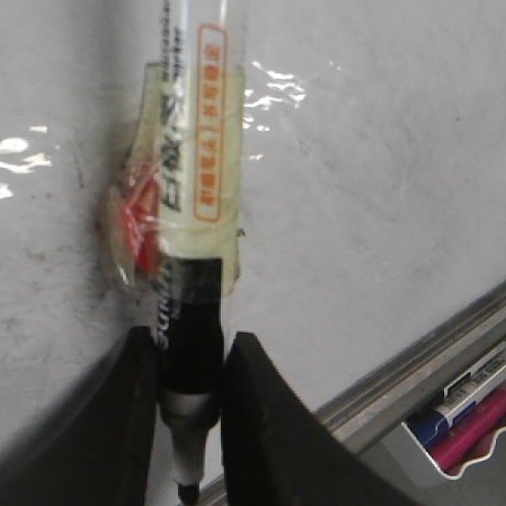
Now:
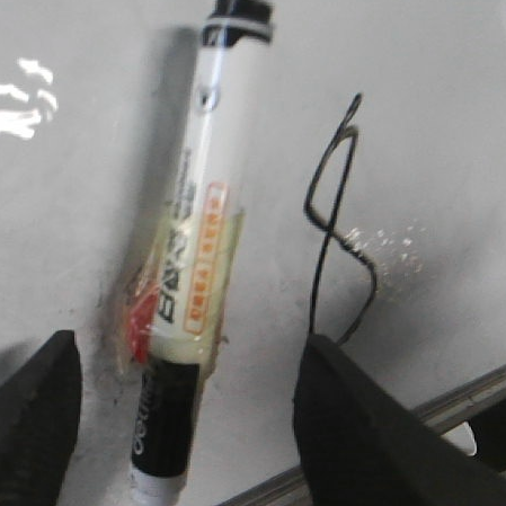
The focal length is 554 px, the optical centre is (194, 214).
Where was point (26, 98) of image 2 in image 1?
out of view
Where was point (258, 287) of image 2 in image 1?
[273, 150]
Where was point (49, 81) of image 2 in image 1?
out of view
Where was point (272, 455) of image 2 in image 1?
[350, 355]
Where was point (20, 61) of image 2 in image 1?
out of view
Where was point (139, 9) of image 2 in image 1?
out of view
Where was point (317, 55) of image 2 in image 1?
out of view
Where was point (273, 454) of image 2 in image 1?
[351, 354]
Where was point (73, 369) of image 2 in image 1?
on the gripper
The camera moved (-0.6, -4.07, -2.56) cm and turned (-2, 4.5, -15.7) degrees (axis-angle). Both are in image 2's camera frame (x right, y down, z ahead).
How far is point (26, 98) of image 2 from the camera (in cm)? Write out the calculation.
Same point in image 1: out of view, so can't triangulate
Depth by eye ≈ 11.5 cm
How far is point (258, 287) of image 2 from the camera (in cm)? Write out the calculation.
Same point in image 1: (273, 150)
Lens distortion: small
Corrected for the turn = (273, 150) rotated by (2, -4.5, 15.7) degrees = (247, 149)
Parallax in y = 149 − 287 = -138 px
Pixels from centre = 149 − 214 = -65 px
Depth = (focal length × move down − pixels from centre × move ahead) / parallax = (554 × (-4.07) − (-65) × (-2.56)) / (-138) = (-2254.78 − 166.4) / (-138) = -2421.18 / (-138) = 17.5 cm
